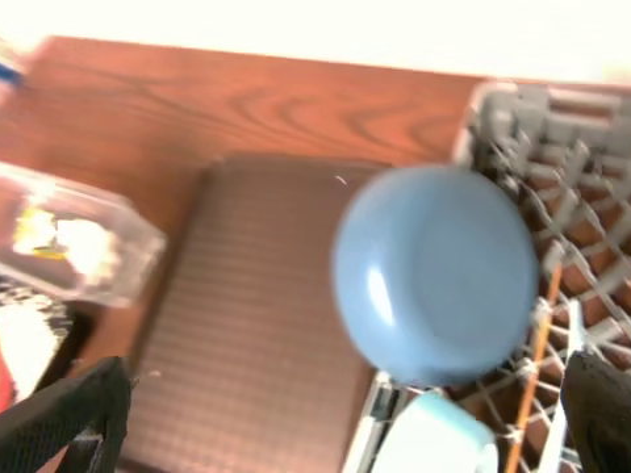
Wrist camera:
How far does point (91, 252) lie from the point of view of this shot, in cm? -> 59.5 centimeters.
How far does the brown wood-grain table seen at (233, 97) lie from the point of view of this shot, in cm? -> 67.2 centimeters.
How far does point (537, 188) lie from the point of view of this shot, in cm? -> 46.2 centimeters.
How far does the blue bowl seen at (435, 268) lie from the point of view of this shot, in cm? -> 32.4 centimeters.
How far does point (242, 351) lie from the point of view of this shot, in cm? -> 50.1 centimeters.
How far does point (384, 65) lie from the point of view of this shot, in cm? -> 60.4 centimeters.
